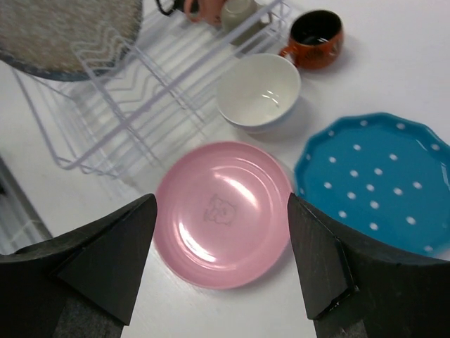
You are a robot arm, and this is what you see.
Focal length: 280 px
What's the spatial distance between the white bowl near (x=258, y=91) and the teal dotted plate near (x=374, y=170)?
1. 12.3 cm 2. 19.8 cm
2
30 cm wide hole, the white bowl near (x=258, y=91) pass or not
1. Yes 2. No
1
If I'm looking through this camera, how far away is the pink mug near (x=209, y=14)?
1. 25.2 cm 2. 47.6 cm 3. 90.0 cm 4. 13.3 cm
2
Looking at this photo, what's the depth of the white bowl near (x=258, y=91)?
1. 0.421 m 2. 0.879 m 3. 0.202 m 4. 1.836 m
1
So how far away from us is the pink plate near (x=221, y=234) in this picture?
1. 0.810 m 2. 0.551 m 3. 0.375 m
3
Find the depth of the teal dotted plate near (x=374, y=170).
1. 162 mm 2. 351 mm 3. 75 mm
2
